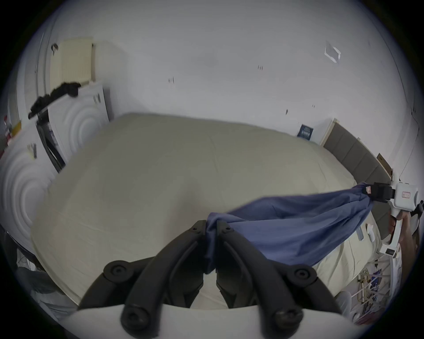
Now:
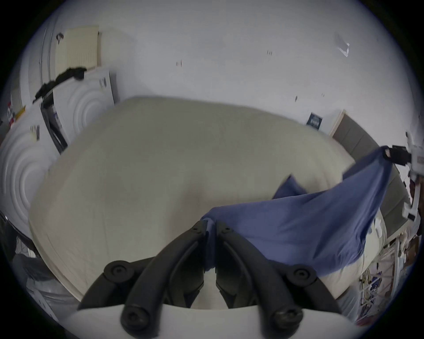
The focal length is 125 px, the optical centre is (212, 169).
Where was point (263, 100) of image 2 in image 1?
[253, 115]
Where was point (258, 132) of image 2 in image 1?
[247, 152]
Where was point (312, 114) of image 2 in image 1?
[303, 125]
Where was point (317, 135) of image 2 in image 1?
[308, 146]
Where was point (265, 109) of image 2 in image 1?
[256, 124]
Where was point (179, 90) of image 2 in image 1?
[171, 107]
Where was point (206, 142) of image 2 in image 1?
[198, 166]
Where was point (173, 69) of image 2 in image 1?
[165, 86]
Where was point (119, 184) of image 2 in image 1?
[120, 211]
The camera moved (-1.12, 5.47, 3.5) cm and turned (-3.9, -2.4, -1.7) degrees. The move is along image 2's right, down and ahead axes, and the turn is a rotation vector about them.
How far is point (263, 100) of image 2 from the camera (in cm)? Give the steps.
Same point in image 1: (253, 115)
Lens distortion: too large to triangulate
Depth by eye ≈ 84.8 cm
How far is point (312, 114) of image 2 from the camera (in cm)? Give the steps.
Same point in image 1: (303, 125)
Lens distortion: too large to triangulate
Depth by eye ≈ 84.8 cm
